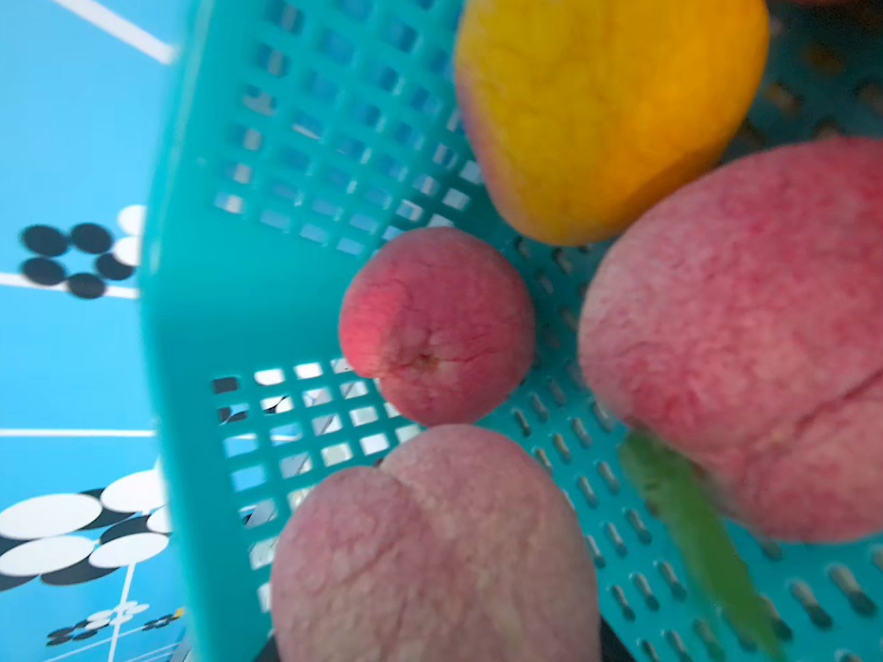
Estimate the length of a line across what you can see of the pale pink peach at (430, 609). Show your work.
Physical size ≈ 5.3 cm
Edges: (272, 609), (599, 609)
Size in pixels = 599 - 272 = 327 px
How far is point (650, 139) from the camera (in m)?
0.09
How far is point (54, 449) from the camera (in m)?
0.25
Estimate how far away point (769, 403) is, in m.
0.06
